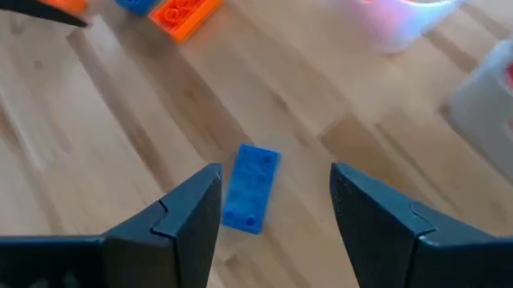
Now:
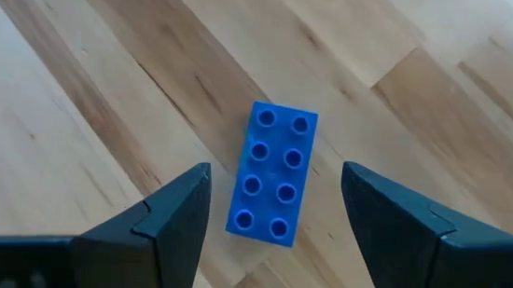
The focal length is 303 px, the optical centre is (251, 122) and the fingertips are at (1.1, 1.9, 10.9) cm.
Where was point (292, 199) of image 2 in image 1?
[260, 204]
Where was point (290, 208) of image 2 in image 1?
[259, 209]
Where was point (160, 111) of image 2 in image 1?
[184, 148]
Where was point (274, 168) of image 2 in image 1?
[250, 185]
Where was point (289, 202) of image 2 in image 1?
[258, 206]
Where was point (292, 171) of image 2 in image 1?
[261, 187]
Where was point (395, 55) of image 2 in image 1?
[334, 117]
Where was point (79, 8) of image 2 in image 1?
[137, 80]
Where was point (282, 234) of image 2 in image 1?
[251, 225]
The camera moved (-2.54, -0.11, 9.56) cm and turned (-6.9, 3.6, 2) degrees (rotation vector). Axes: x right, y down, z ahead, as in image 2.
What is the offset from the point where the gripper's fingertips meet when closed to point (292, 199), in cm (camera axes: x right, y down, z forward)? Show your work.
Match in image 1: (260, 204)
Lens distortion: small
Corrected for the turn = (260, 204) rotated by (6.9, -3.6, -2) degrees = (243, 166)
Parallax in x = 243 - 292 = -49 px
Pixels from centre = 243 - 251 = -8 px
Depth = (focal length * move right - pixels from centre * move ahead) / parallax = (303 * (-2.54) - (-8) * 9.56) / (-49) = (-769.62 - (-76.48)) / (-49) = -693.14 / (-49) = 14.1 cm
Right of the camera = (x - centre x) * depth / focal length = (292 - 251) * 14.1 / 303 = 1.9 cm
Down from the camera = (y - centre y) * depth / focal length = (199 - 122) * 14.1 / 303 = 3.6 cm
From the fingertips = (right, down, depth) - fingertips = (1.9, 3.6, 14.1) - (1.1, 1.9, 10.9) = (0.8, 1.7, 3.2) cm
Between the fingers? no
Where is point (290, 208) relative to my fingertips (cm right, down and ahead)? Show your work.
Match in image 1: (259, 209)
Lens distortion: small
Corrected for the turn = (259, 209) rotated by (6.9, -3.6, -2) degrees = (242, 171)
Parallax in x = 242 - 290 = -48 px
Pixels from centre = 242 - 251 = -9 px
Depth = (focal length * move right - pixels from centre * move ahead) / parallax = (303 * (-2.54) - (-9) * 9.56) / (-48) = (-769.62 - (-86.04)) / (-48) = -683.58 / (-48) = 14.2 cm
Right of the camera = (x - centre x) * depth / focal length = (290 - 251) * 14.2 / 303 = 1.8 cm
Down from the camera = (y - centre y) * depth / focal length = (208 - 122) * 14.2 / 303 = 4.0 cm
From the fingertips = (right, down, depth) - fingertips = (1.8, 4.0, 14.2) - (1.1, 1.9, 10.9) = (0.7, 2.1, 3.3) cm
Between the fingers? no
